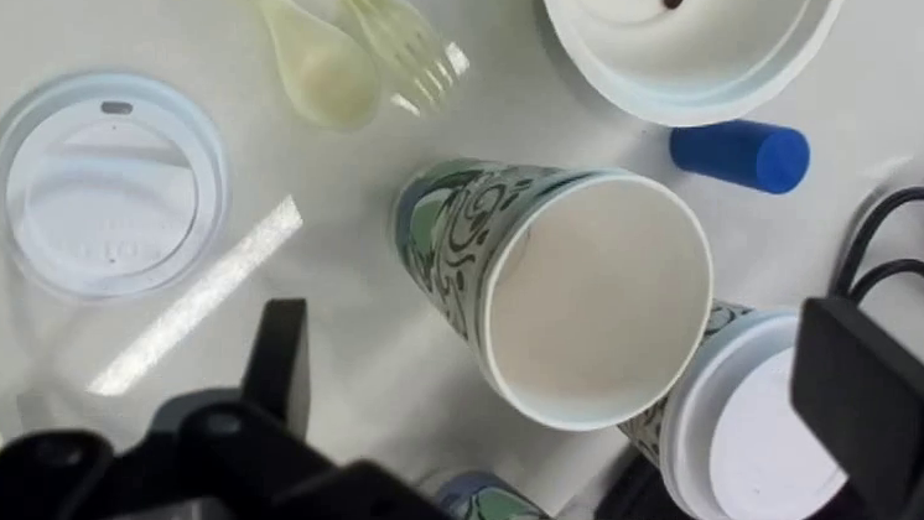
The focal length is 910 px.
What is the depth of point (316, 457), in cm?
10.6
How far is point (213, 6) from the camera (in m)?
0.356
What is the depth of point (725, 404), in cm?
33.0
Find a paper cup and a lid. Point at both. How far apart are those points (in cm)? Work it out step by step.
Paper cup: pixel (603, 232), depth ≈ 30.8 cm
Lid: pixel (108, 167), depth ≈ 33.7 cm
Offset across the image ≈ 17.8 cm
Depth offset = 33.7 - 30.8 = 2.9 cm
Straight-line distance = √(offset across the image² + depth offset²) = √(17.8² + 2.9²) = 18.0 cm
